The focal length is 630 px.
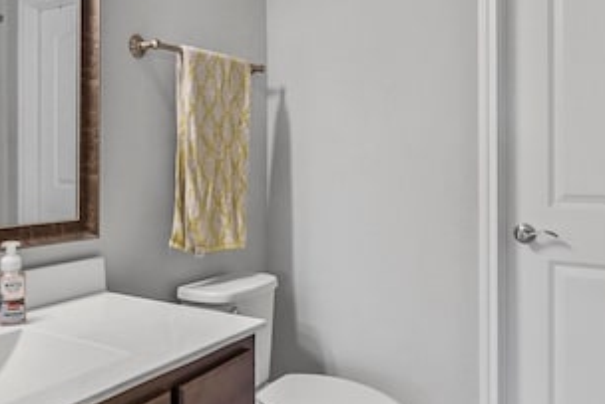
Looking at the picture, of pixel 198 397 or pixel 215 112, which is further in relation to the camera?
pixel 215 112

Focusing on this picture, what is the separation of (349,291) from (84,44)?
50.2 inches

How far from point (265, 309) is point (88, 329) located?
872 mm

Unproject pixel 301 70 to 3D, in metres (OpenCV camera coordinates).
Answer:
(-0.01, -0.49, 2.35)

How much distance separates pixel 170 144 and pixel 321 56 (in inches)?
28.4

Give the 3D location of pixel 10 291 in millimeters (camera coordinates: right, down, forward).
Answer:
(-604, 184, 1278)

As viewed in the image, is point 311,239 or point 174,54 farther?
point 311,239

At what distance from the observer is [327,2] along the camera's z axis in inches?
89.9

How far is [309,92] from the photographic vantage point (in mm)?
2343

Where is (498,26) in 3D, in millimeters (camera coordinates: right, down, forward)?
(608, -550, 2013)

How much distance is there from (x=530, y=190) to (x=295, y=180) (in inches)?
32.1

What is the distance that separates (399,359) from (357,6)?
48.6 inches

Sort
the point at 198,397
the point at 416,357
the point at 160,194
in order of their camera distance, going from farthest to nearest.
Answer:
the point at 416,357, the point at 160,194, the point at 198,397

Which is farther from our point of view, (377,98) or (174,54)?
(377,98)

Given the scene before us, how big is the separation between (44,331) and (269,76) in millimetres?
1433

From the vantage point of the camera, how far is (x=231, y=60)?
2001 mm

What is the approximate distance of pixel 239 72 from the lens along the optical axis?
2049 millimetres

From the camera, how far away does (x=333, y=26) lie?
2.28 meters

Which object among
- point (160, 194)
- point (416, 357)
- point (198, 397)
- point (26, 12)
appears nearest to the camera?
point (198, 397)

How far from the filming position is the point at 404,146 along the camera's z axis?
2.19 metres

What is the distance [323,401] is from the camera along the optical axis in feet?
5.99

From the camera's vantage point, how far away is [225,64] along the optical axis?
6.48ft

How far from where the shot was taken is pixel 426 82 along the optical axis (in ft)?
7.01
